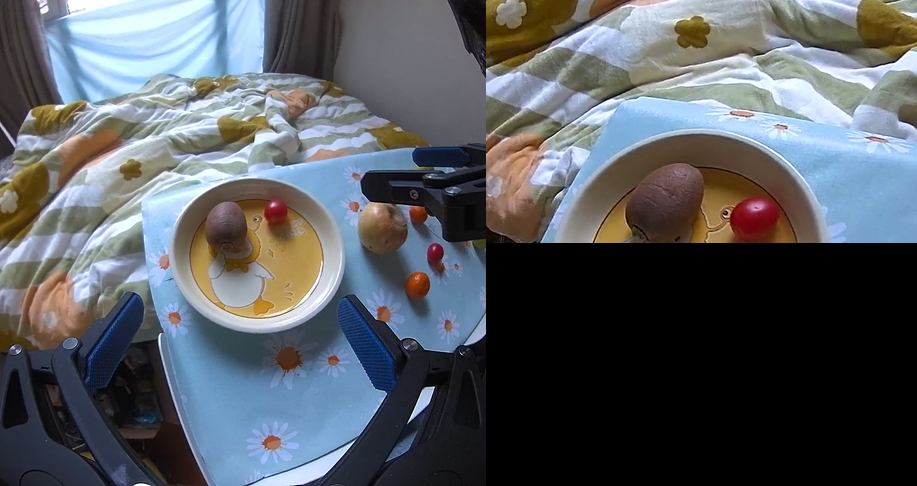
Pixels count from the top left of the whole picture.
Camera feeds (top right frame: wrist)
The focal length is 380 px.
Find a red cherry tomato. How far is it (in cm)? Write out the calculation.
Position in the image: (753, 219)
Edge pixels: (740, 240), (767, 198)
Apparent span = √((767 − 740)² + (240 − 198)²) = 50 px
Physical span ≈ 3.5 cm
Depth = focal length × physical span ÷ apparent span = 380 × 3.5 ÷ 50 = 26.6 cm
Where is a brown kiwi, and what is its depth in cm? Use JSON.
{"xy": [665, 199], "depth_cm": 25.8}
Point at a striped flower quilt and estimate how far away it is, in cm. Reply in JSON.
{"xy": [749, 36], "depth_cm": 64.9}
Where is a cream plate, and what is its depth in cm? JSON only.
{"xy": [814, 234], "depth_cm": 24.3}
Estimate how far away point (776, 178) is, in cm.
27.6
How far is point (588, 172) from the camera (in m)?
0.332
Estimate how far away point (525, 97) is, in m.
0.640
